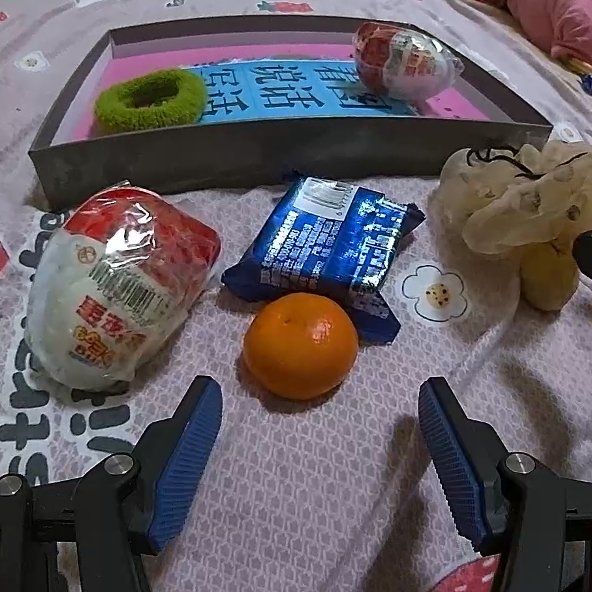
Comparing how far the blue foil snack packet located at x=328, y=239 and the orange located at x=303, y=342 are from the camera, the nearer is the orange.
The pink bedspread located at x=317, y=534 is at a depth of 10 centimeters.
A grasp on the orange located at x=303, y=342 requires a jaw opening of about 4 centimeters.
